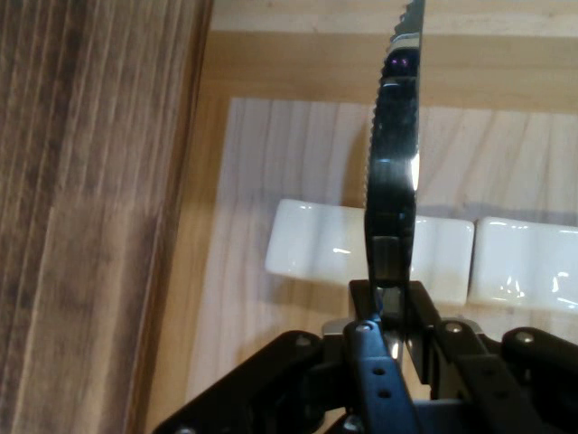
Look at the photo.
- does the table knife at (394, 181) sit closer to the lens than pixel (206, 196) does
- yes
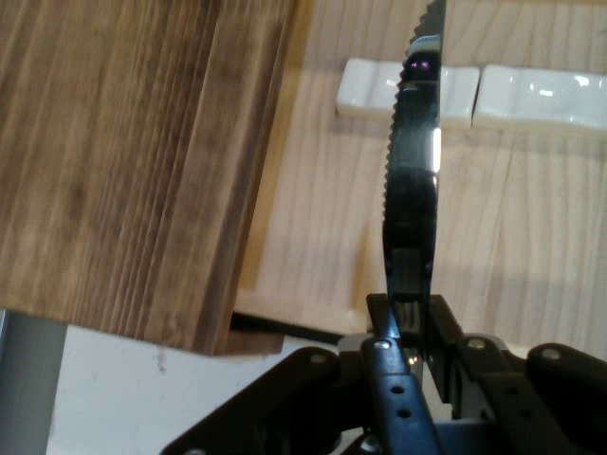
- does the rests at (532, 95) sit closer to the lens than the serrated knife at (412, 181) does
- no
